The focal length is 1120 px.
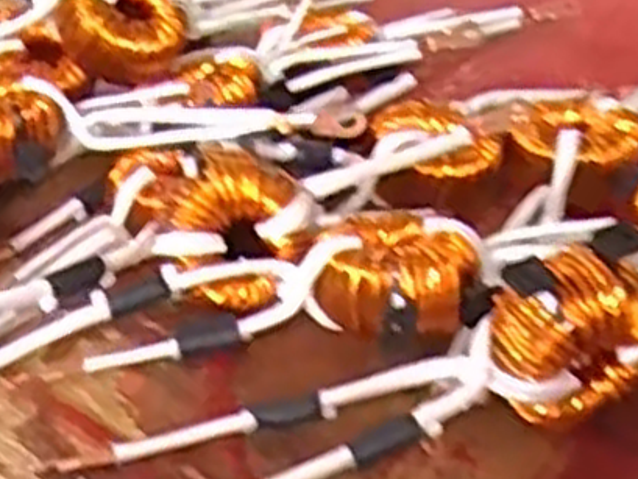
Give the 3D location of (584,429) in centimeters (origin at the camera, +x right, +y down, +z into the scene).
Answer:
(11.9, 8.6, 51.3)

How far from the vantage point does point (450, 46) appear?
752 millimetres

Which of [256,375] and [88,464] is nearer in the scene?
[88,464]

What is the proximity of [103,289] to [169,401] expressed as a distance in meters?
0.064

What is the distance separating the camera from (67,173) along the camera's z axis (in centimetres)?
66.0

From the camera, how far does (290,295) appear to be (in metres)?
0.542

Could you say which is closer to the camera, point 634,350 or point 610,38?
point 634,350

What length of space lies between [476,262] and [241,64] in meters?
0.209

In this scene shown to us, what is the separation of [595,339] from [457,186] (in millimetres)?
165

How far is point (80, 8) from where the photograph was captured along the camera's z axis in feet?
2.063

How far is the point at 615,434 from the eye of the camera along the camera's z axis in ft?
1.670

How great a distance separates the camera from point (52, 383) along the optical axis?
53.0 centimetres

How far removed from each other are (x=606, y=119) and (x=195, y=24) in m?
0.251

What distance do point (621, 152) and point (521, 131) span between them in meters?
0.055

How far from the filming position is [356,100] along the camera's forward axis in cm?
71.7

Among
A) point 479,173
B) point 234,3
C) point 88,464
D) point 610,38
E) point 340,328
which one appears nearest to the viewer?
point 88,464

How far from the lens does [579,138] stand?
637mm

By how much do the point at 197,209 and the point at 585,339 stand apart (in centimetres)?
18.9

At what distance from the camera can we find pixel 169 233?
534 millimetres

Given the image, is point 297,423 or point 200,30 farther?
point 200,30

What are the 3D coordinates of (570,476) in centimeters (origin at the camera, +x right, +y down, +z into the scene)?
(10.9, 10.3, 49.7)

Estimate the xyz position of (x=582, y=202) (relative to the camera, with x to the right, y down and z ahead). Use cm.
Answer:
(14.7, -2.1, 63.6)

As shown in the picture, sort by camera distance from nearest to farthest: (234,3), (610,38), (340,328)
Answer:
1. (340,328)
2. (234,3)
3. (610,38)
